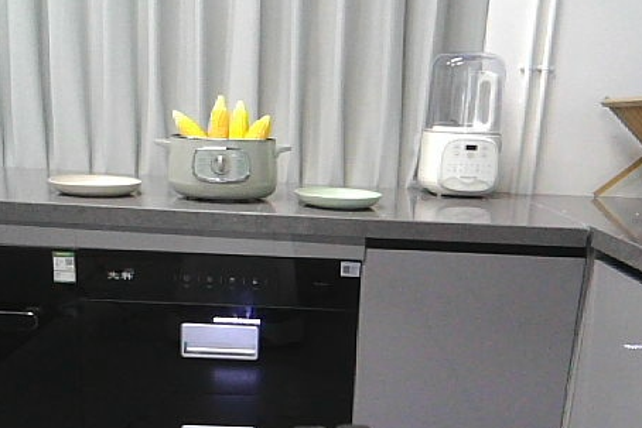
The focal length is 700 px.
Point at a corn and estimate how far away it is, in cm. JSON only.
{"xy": [218, 126], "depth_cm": 165.2}
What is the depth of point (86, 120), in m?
2.00
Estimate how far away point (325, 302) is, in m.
1.49
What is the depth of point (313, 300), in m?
1.49
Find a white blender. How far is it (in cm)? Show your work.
Position in the image: (461, 137)
Edge pixels: (456, 194), (466, 53)
Apparent span = √((466 - 456)² + (194 - 53)²) = 141 px
Physical span ≈ 36.4 cm
Depth = focal length · physical span / apparent span = 700 · 36.4 / 141 = 180.7 cm
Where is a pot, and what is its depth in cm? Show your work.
Position in the image: (207, 168)
Edge pixels: (169, 167), (277, 170)
Apparent span = √((277 - 169)² + (170 - 167)²) = 108 px
Physical span ≈ 23.6 cm
Depth = focal length · physical span / apparent span = 700 · 23.6 / 108 = 153.0 cm
